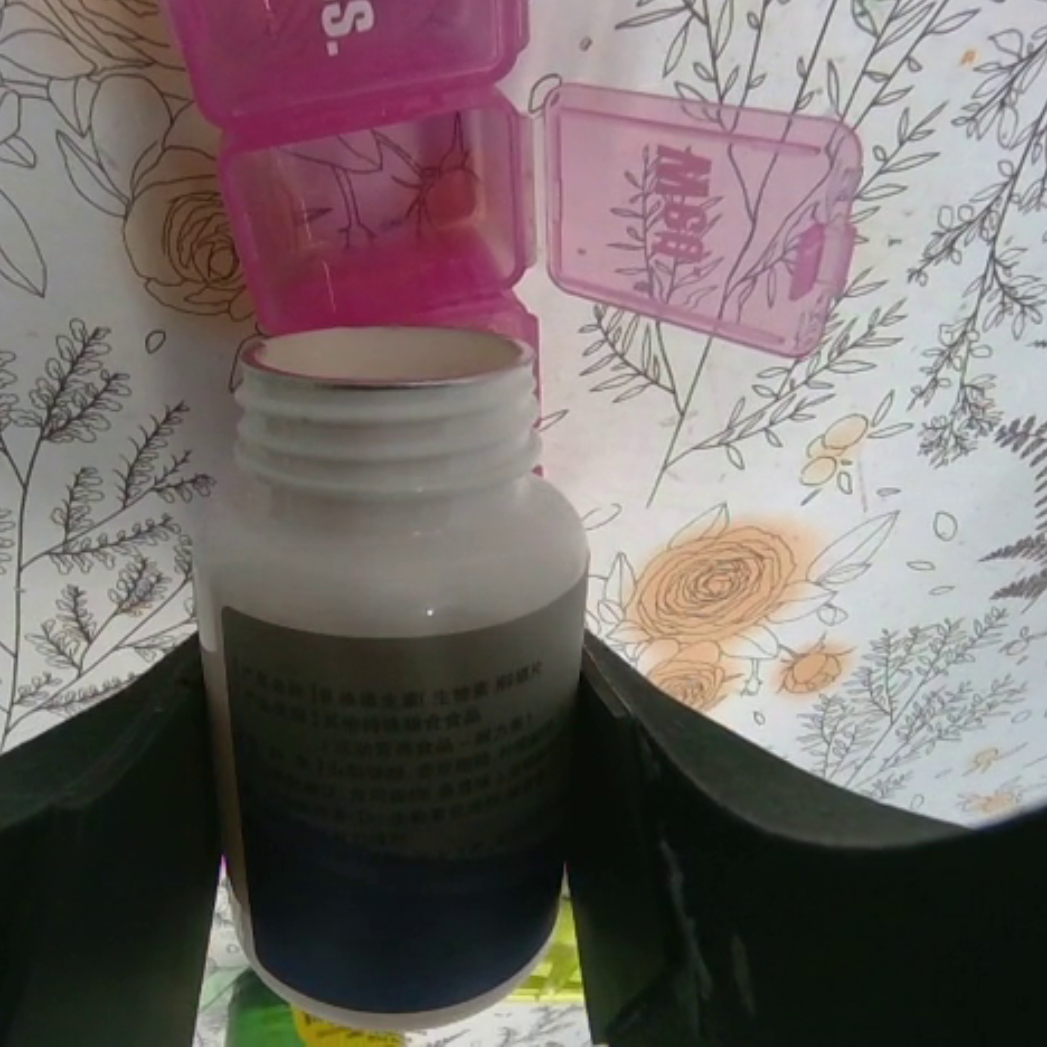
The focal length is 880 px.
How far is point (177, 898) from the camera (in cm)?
10.4
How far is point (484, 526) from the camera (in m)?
0.096
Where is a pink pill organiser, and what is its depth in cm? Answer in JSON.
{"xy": [376, 162], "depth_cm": 13.0}
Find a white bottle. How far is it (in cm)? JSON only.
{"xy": [392, 571], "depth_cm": 9.2}
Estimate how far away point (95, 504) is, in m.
0.165
